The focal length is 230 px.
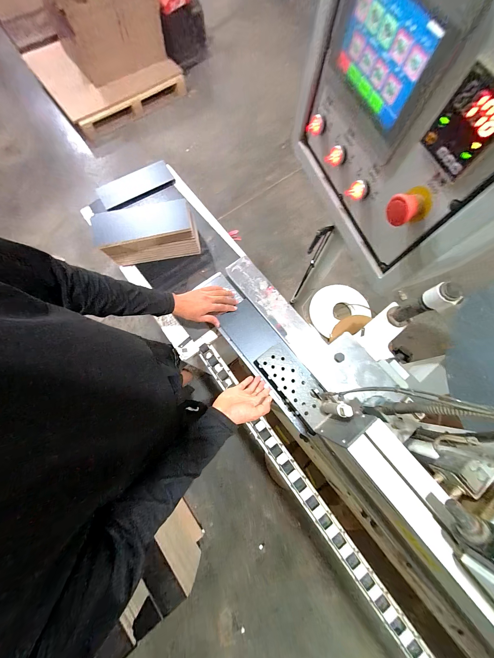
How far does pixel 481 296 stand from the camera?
0.760 meters

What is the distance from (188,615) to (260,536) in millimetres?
542

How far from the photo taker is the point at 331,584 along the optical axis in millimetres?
1279

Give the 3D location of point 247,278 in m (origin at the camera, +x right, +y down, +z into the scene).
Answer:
(0.001, -0.159, 0.704)

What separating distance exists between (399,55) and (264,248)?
1636 mm

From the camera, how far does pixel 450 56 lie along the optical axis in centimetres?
21.6

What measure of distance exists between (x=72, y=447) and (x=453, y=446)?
773 millimetres

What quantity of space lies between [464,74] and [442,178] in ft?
0.277

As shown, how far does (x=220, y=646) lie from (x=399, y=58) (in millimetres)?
2041

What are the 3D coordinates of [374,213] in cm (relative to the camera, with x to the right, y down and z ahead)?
(21.2, -19.2, 37.5)

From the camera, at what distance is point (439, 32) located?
217 mm

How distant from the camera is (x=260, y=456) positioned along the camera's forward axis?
4.387ft

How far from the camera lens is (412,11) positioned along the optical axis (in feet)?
0.761

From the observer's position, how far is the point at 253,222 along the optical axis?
190.5 centimetres

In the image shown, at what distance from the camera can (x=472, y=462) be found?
1.313 feet

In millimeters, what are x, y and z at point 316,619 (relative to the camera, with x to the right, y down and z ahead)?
(362, 1521, 1181)

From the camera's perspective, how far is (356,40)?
0.957 ft

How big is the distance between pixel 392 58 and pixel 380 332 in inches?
36.54

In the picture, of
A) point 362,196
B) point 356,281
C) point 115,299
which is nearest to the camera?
point 362,196

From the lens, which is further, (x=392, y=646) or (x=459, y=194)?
(x=392, y=646)

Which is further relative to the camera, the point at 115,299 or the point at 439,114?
the point at 115,299

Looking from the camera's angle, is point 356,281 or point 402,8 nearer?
point 402,8

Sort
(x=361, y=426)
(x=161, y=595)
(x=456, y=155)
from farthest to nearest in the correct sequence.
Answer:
(x=161, y=595) → (x=361, y=426) → (x=456, y=155)
